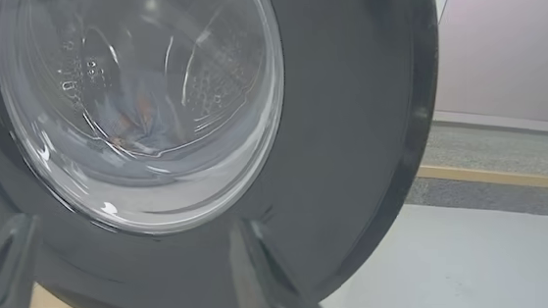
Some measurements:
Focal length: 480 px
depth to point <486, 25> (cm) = 154.8
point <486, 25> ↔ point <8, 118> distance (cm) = 142.1
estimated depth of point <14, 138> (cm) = 47.9
